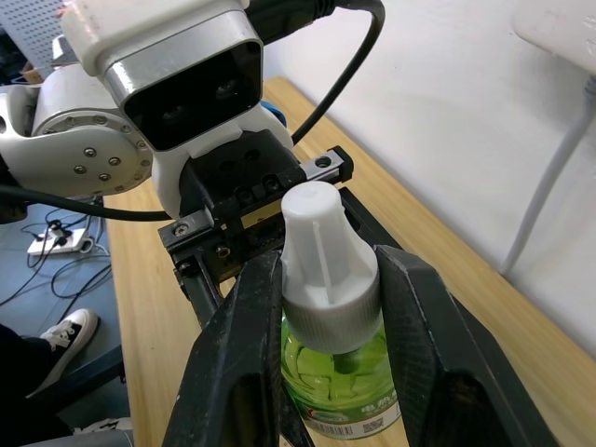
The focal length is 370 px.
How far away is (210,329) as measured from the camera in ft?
0.22

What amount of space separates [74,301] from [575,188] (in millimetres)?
1141

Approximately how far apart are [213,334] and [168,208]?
0.12m

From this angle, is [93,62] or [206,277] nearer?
[93,62]

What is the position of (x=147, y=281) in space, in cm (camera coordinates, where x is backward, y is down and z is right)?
(-38.5, 6.4, -15.9)

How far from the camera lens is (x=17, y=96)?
176mm

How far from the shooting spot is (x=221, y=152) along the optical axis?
0.481 feet

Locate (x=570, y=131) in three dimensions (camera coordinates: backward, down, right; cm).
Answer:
(-21.8, -5.5, 16.6)

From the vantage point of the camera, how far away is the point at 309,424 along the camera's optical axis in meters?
0.11

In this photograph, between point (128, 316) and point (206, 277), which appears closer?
point (206, 277)

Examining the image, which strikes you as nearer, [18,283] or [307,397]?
[307,397]

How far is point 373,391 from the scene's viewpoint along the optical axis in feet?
0.33

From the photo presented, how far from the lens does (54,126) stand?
0.17 meters

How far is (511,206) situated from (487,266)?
0.189ft

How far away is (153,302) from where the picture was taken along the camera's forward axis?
0.37 meters

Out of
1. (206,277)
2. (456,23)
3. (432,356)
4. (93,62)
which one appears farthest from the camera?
(456,23)

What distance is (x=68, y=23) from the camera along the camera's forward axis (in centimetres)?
9.3

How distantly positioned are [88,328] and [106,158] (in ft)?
3.10

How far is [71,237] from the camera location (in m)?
1.08

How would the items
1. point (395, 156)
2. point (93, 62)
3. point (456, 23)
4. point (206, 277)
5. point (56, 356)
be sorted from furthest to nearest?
point (56, 356)
point (395, 156)
point (456, 23)
point (206, 277)
point (93, 62)

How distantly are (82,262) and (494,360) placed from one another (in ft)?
3.98

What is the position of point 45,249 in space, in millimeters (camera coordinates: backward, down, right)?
(-1087, 82, -764)

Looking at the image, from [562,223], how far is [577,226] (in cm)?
1.0
